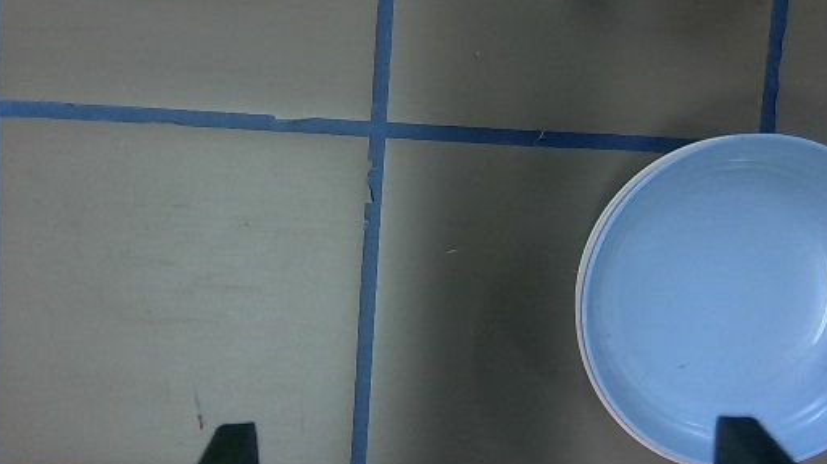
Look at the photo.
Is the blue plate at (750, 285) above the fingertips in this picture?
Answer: yes
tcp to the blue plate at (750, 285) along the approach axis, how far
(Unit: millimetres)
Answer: about 305 mm
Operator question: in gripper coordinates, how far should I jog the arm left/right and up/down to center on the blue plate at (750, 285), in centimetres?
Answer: right: 19.3 cm; down: 4.9 cm
